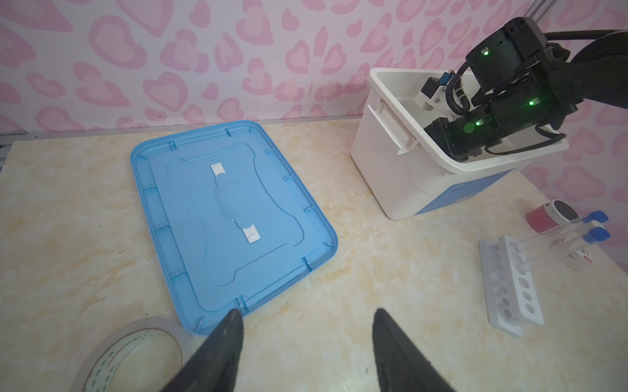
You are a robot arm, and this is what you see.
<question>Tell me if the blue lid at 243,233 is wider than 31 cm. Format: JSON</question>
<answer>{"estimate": false}</answer>
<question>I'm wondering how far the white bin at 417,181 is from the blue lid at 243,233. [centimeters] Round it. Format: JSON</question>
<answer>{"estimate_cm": 28}</answer>
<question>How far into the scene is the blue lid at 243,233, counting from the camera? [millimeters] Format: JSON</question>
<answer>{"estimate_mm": 350}</answer>
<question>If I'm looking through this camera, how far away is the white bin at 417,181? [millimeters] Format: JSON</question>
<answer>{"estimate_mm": 341}</answer>
